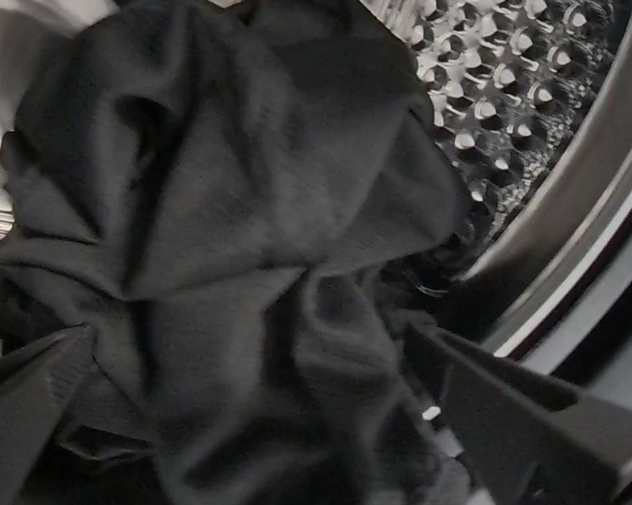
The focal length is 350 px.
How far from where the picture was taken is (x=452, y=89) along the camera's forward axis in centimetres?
25.4

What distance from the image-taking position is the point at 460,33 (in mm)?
237

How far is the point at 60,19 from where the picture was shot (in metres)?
0.117

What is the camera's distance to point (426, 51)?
0.261 meters

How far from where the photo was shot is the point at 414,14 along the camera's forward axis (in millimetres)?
256
